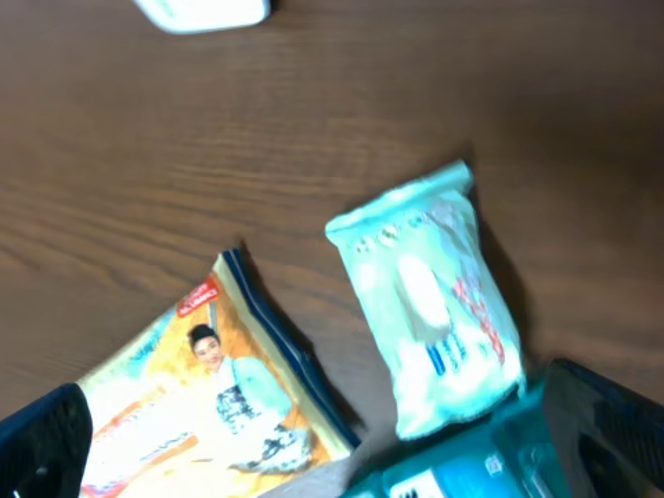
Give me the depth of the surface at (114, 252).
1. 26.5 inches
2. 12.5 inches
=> 2.
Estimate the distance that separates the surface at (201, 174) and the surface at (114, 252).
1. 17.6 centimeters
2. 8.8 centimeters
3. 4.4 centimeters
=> 2.
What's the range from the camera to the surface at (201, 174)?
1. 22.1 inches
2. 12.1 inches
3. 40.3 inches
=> 2.
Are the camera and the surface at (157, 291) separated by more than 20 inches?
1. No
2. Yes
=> 1.
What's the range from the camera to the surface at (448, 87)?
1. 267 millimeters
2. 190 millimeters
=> 1.
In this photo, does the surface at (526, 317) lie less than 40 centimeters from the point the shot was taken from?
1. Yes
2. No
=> 1.
